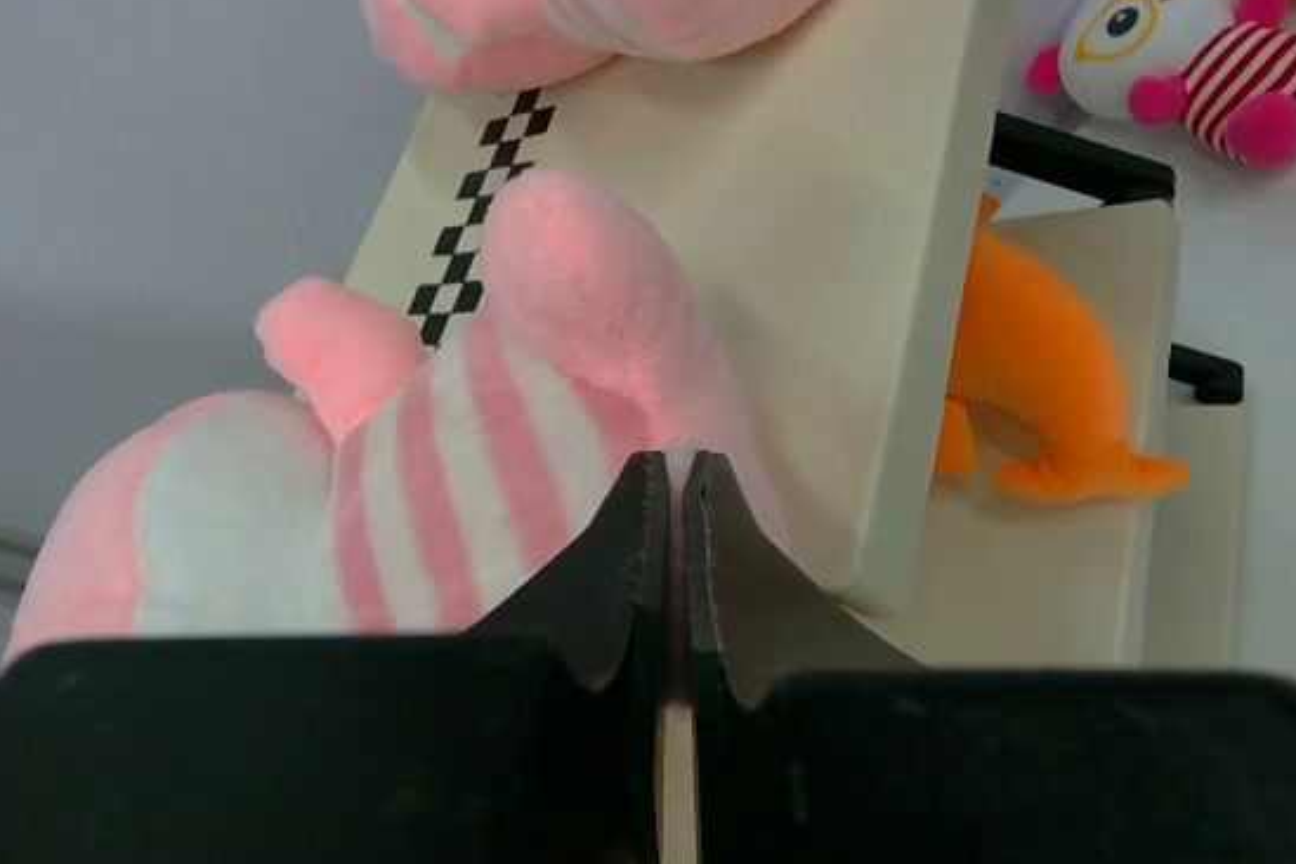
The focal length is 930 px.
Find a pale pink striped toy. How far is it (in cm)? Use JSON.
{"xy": [395, 501], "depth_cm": 17.3}
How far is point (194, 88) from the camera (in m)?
0.466
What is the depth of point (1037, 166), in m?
0.415
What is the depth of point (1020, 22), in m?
0.669
